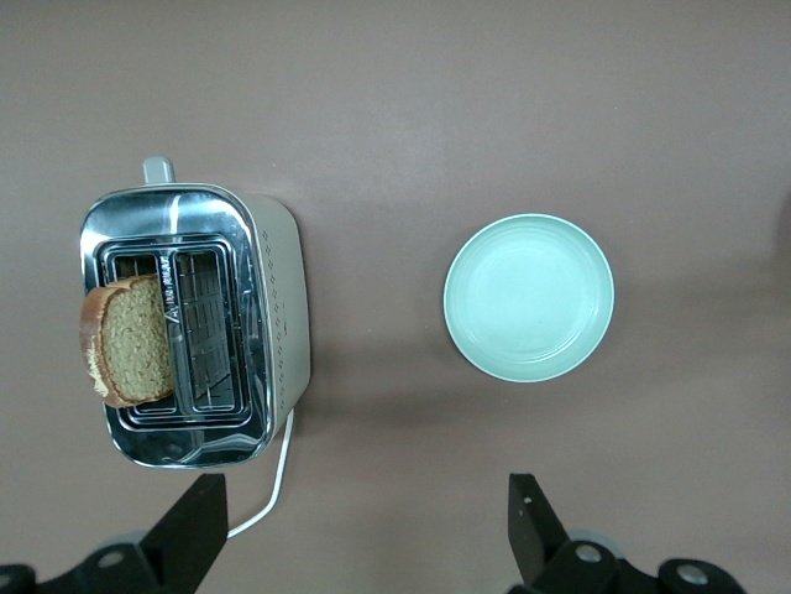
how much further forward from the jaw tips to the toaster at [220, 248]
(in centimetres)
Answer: 24.1 centimetres.
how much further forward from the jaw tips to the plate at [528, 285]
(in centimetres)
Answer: 41.6 centimetres.
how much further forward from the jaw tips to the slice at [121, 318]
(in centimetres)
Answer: 22.0 centimetres.
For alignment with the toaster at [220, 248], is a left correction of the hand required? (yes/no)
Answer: Yes.
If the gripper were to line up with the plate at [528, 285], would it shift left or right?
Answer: Right, judging by the image.
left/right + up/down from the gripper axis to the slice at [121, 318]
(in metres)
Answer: The gripper should go 0.213 metres left and 0.030 metres up.
